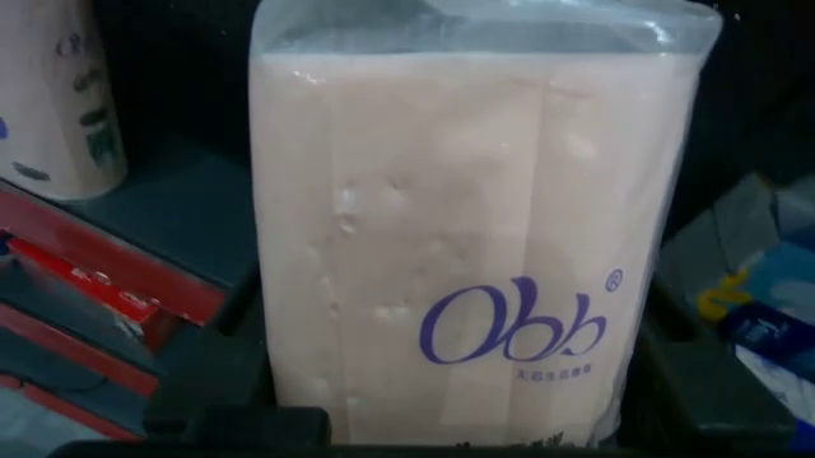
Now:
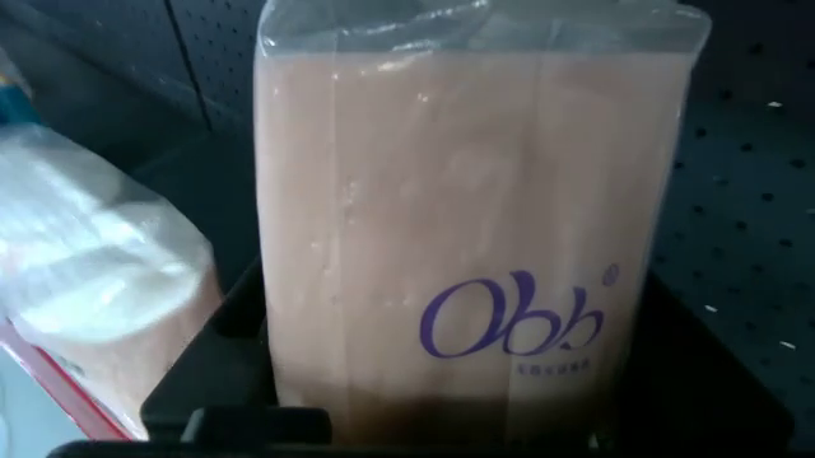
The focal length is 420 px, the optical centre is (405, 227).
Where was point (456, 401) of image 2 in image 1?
moved
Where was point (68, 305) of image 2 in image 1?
out of view
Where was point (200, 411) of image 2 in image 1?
on the gripper
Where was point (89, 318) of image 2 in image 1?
out of view
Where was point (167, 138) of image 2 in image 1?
out of view
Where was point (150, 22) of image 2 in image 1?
out of view
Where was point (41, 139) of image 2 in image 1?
out of view
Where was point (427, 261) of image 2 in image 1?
moved
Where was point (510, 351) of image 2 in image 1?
moved
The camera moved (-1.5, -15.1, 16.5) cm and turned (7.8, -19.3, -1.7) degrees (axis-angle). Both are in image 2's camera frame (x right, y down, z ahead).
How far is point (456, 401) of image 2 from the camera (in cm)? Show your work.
Match in image 1: it moved, so can't triangulate
Depth ~ 7.3 cm
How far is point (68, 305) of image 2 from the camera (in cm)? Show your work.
Match in image 1: out of view, so can't triangulate
Depth ~ 15.5 cm
